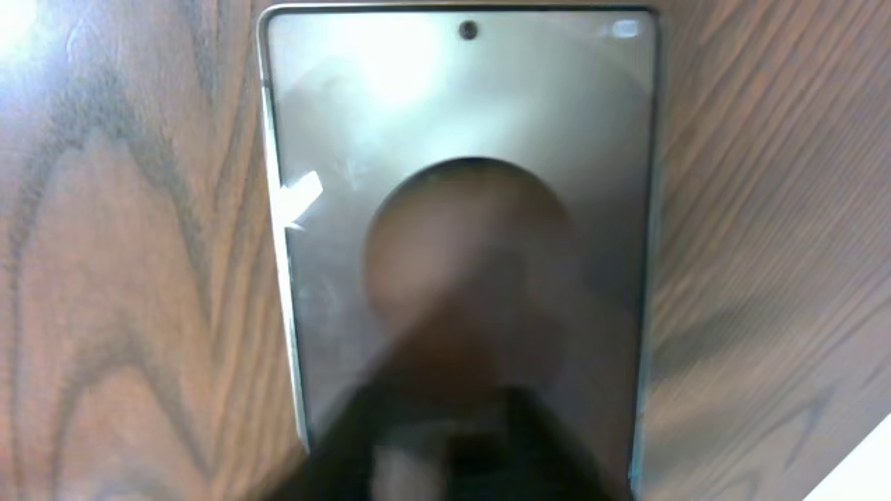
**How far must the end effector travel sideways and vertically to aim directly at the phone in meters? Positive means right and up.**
[-0.011, +0.051]

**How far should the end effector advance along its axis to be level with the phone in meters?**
0.109

